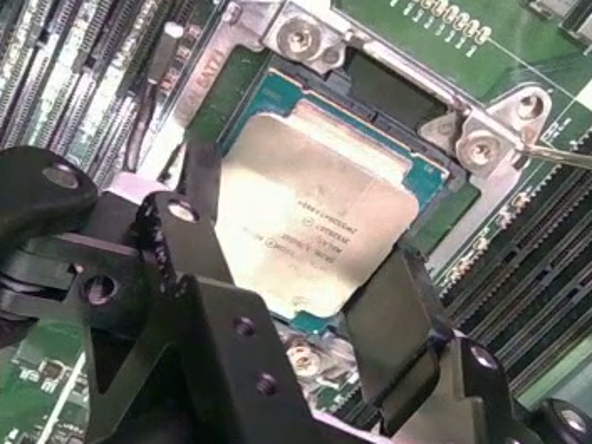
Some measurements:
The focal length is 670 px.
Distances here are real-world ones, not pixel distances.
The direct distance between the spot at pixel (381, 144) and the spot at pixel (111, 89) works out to 6.0 cm.
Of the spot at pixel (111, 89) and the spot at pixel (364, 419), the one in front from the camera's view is the spot at pixel (111, 89).
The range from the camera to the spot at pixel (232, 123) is 14.8 cm.
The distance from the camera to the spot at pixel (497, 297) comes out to 17.3 cm.
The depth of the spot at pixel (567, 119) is 15.2 cm.
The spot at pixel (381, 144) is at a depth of 14.8 cm.
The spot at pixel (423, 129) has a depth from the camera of 14.9 cm.
